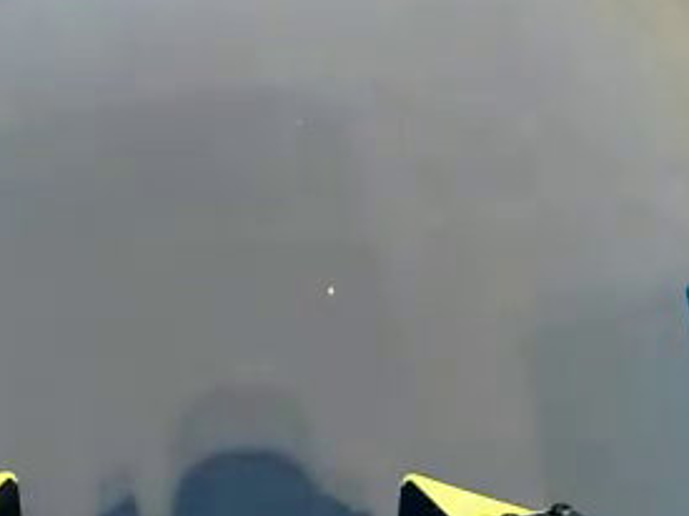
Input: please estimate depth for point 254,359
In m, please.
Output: That's 0.240 m.
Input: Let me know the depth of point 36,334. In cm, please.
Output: That's 22.3 cm.
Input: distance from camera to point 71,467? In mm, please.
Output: It's roughly 207 mm from the lens.
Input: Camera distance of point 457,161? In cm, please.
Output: It's about 29.5 cm away.
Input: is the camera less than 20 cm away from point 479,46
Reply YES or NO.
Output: NO
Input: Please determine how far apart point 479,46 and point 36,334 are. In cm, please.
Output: Around 32.3 cm.
